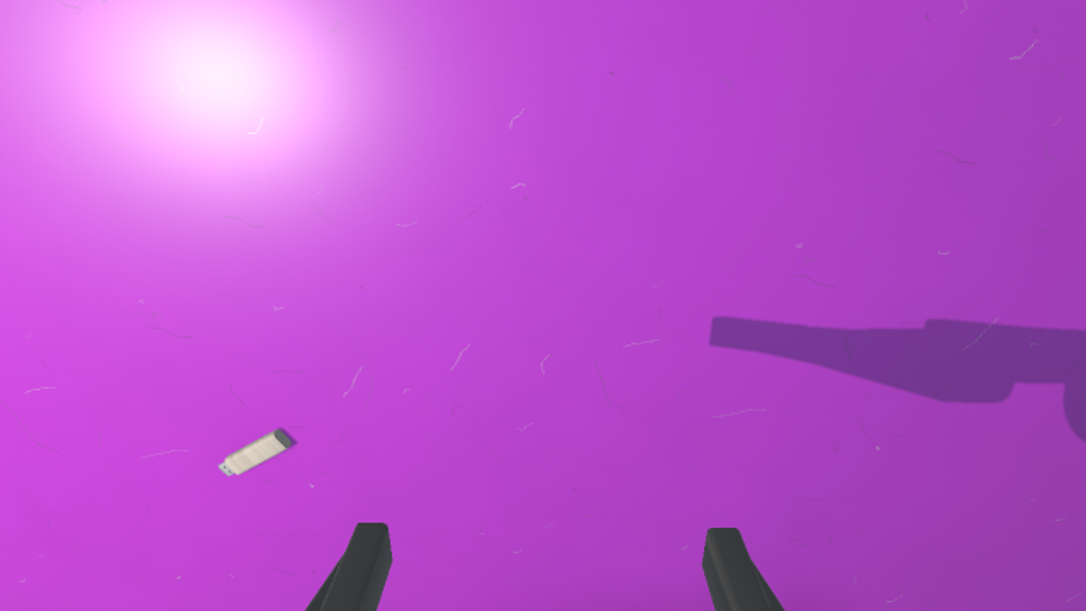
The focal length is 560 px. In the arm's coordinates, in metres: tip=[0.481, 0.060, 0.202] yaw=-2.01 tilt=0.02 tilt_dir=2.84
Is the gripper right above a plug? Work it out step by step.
Plug: pixel (255, 454)
Where the gripper would land: (548, 296)
Offset right in the image: about -0.152 m
Offset up in the image: about -0.087 m
Image right, in the arm's axes = (cos(yaw), sin(yaw)) = (cos(-2.01), sin(-2.01)) = (-0.425, -0.905)
Image up, in the arm's axes = (-sin(yaw), cos(yaw)) = (0.905, -0.425)
Move = offset right * image right + offset up * image up = -0.152 * (-0.425, -0.905) + (-0.087) * (0.905, -0.425) = (-0.014, 0.175) m
Target = tip + move = (0.481, 0.060) + (-0.014, 0.175) = (0.467, 0.235) m
Length of the move = sqrt((-0.014)^2 + 0.175^2) = 0.176 m
Lined up (within 0.02 m)? 0.176 >= 0.02, so no
